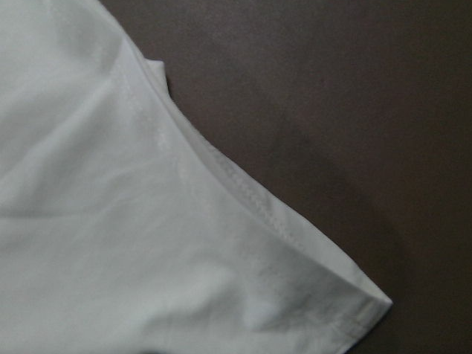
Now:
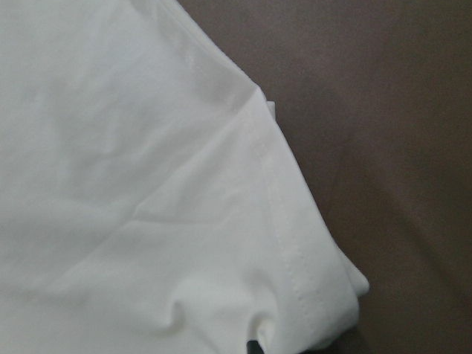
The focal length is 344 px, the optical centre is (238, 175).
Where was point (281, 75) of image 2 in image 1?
[194, 72]
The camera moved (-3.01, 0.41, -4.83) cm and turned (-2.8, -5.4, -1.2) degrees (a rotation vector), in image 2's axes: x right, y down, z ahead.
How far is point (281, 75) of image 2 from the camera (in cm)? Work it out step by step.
Same point in image 1: (194, 72)
Lens distortion: small
Without the rotation = (194, 72) rotated by (2.8, 5.4, 1.2) degrees = (229, 54)
Shift in x = 229 − 281 = -52 px
Pixels from centre = 229 − 238 = -9 px
Depth = (focal length × move right − pixels from centre × move ahead) / shift = (344 × (-3.01) − (-9) × (-4.83)) / (-52) = (-1035.44 − 43.47) / (-52) = -1078.91 / (-52) = 20.7 cm
